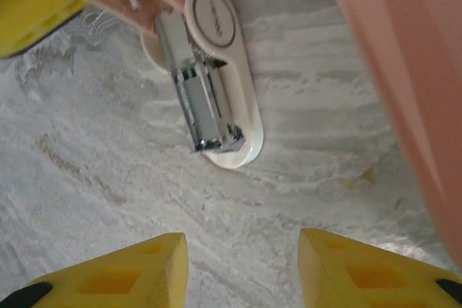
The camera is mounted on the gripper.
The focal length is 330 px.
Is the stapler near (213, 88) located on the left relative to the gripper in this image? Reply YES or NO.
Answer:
YES
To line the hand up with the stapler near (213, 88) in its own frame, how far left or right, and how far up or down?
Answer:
0.4 inches left, then 1.3 inches up
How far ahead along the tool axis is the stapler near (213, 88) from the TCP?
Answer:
1.6 inches
